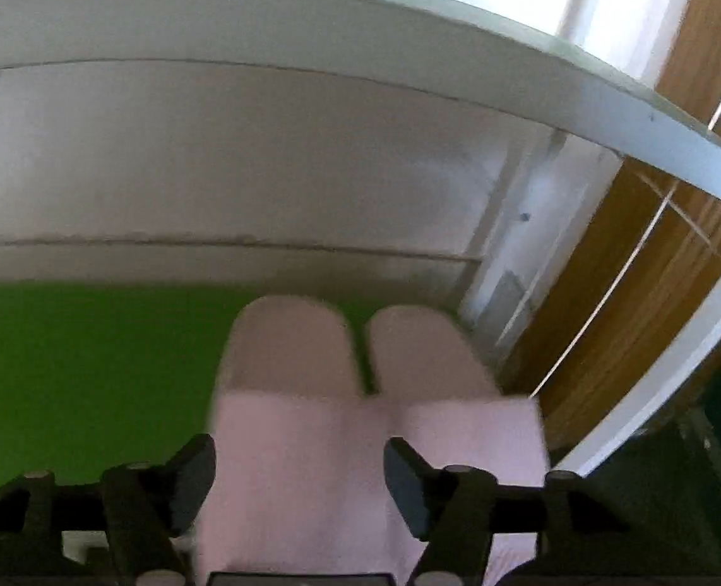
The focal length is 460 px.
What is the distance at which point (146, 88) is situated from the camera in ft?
1.032

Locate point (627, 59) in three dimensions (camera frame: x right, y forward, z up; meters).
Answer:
(0.254, 0.359, 0.220)

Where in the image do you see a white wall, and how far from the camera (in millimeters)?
(204, 170), 370 millimeters

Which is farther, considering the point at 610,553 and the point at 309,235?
the point at 309,235

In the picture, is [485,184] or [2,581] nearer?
[2,581]

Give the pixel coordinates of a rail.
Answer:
(254, 25)

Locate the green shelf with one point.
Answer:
[65,372]

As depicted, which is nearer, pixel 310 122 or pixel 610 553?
pixel 610 553

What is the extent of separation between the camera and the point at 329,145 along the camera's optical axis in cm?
38.1

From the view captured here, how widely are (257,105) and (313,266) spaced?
162 millimetres

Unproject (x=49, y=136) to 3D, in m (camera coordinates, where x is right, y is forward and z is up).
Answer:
(-0.243, 0.312, 0.133)

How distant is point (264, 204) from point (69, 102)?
0.188 metres

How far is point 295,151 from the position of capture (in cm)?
37.9

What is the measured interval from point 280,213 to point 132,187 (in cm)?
13.0

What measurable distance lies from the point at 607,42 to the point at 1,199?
551mm

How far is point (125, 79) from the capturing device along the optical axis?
0.305 meters

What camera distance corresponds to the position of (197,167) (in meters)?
0.366

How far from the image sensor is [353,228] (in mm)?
437

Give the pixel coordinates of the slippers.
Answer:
[349,367]

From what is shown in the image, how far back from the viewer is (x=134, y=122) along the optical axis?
12.91 inches

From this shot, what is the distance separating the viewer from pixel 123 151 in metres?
0.340
